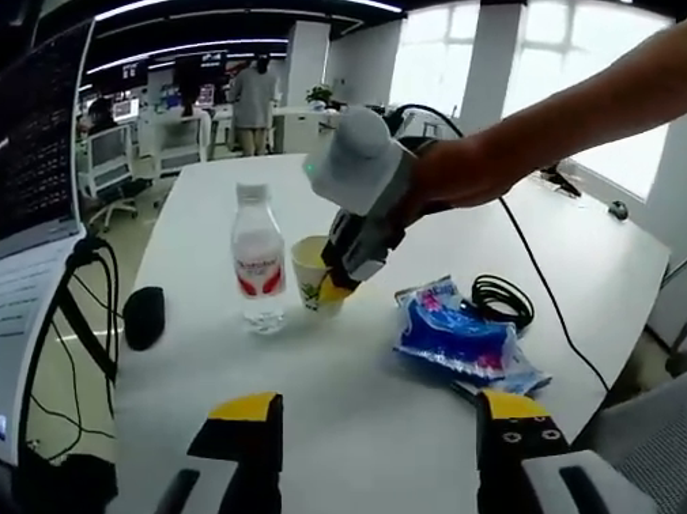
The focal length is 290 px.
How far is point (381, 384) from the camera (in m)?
0.287
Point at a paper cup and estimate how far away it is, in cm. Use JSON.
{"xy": [309, 267], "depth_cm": 28.8}
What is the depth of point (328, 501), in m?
0.177
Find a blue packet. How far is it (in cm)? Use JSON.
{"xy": [445, 332], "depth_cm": 31.3}
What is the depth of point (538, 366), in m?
0.327
